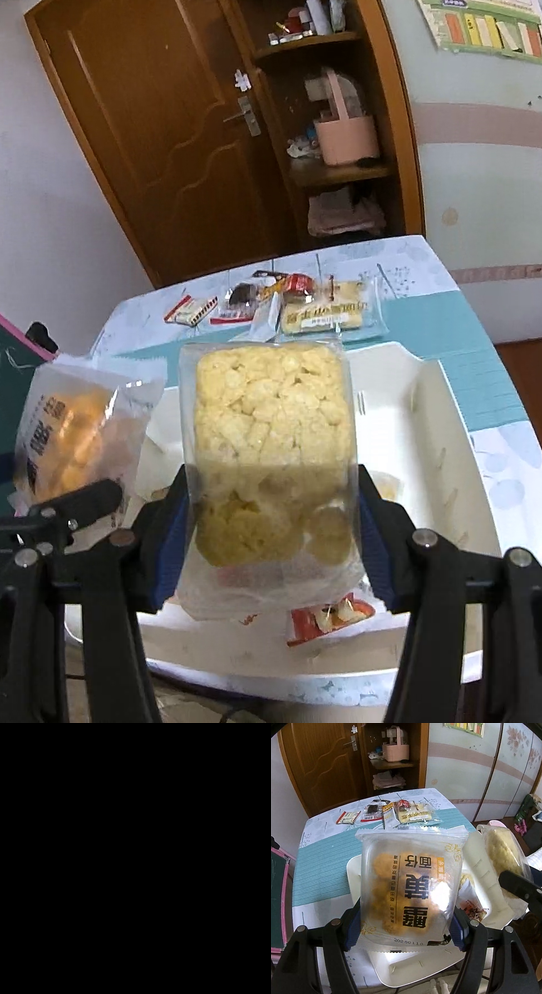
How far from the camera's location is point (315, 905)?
0.857 feet

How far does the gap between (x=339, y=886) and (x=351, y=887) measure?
118 millimetres

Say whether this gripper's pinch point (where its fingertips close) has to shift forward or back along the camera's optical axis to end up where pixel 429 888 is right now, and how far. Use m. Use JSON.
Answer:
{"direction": "back", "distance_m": 0.042}

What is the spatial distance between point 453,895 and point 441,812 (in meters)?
0.442

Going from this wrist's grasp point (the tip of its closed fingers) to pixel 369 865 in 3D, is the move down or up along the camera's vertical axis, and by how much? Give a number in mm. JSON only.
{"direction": "up", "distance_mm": 36}

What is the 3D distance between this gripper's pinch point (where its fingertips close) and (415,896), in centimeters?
4.6

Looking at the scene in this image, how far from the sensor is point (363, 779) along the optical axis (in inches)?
48.34

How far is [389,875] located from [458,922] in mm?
58

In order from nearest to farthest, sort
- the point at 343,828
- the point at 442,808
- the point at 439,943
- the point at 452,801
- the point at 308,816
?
the point at 439,943
the point at 343,828
the point at 442,808
the point at 452,801
the point at 308,816

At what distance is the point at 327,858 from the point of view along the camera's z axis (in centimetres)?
34.5

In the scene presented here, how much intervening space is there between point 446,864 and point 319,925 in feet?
1.073

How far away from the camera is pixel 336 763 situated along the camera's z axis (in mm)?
931

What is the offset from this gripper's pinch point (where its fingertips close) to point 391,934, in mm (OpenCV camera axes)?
(-8, 17, -45)

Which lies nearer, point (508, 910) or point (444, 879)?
point (444, 879)

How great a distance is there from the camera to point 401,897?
0.281 feet

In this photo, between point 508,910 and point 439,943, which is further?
point 508,910

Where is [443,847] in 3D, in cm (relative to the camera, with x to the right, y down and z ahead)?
(2.8, -0.8, 9.4)

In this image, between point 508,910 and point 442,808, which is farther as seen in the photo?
point 442,808

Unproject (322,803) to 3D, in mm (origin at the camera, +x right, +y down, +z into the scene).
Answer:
(-1039, -703, 1234)

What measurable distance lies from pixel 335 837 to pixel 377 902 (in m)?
0.396

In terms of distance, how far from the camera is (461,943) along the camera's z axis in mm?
61

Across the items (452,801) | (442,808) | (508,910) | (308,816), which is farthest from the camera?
(308,816)

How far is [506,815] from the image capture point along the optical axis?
156.8 cm

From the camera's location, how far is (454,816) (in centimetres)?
45.4

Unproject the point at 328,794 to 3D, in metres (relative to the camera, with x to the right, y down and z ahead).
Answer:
(-0.930, -0.779, 1.186)

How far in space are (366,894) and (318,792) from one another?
1643 mm

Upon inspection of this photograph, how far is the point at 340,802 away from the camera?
1348mm
